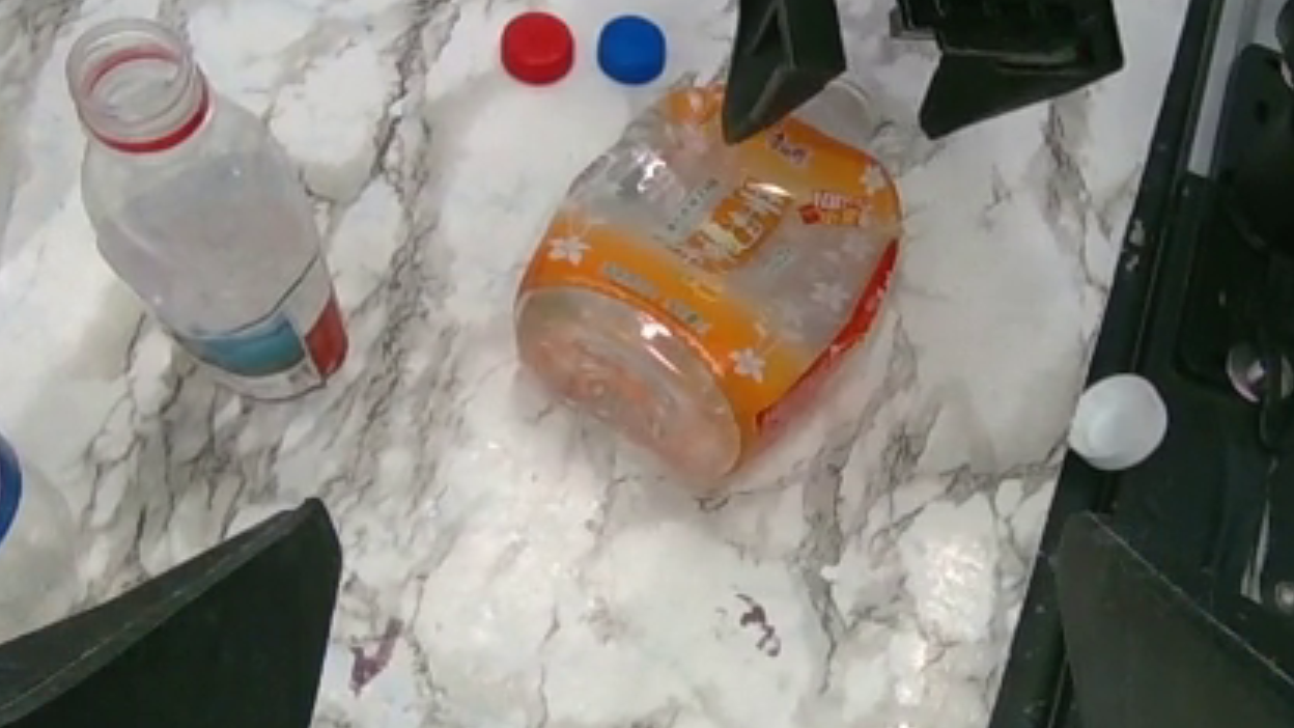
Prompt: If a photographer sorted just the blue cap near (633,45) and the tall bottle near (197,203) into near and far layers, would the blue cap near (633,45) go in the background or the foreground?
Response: The background.

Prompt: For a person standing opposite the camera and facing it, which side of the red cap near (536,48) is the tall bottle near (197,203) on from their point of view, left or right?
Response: Right.

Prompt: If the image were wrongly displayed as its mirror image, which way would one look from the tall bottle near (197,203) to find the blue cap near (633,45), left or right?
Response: Left.

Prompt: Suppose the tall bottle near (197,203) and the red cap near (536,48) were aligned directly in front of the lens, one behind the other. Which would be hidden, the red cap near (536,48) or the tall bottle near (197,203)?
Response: The red cap.

